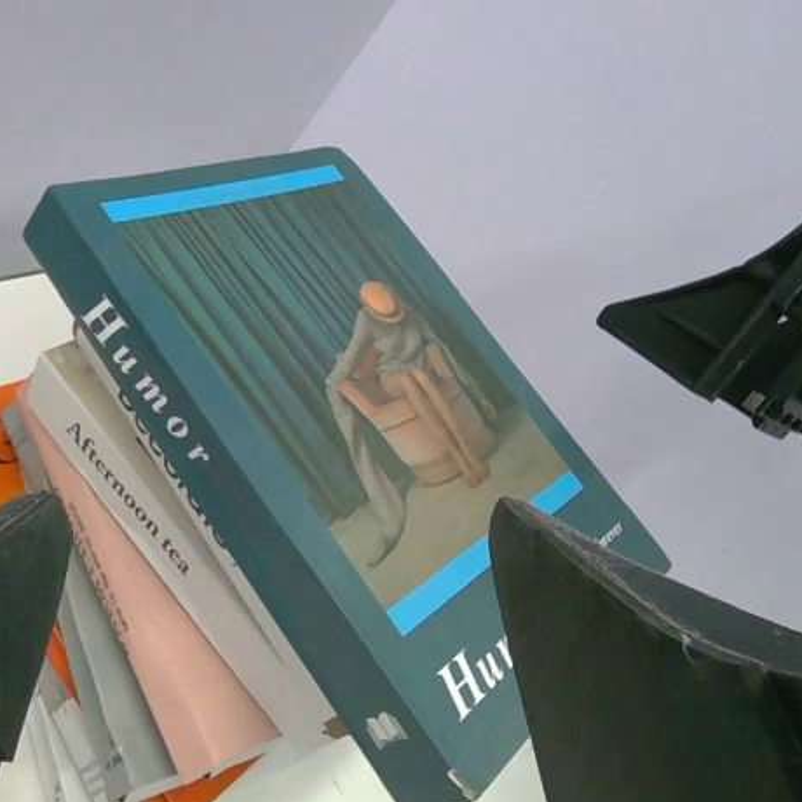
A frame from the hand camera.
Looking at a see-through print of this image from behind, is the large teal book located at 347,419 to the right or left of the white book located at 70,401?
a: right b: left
b
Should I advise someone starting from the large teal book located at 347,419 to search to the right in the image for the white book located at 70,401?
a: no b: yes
a
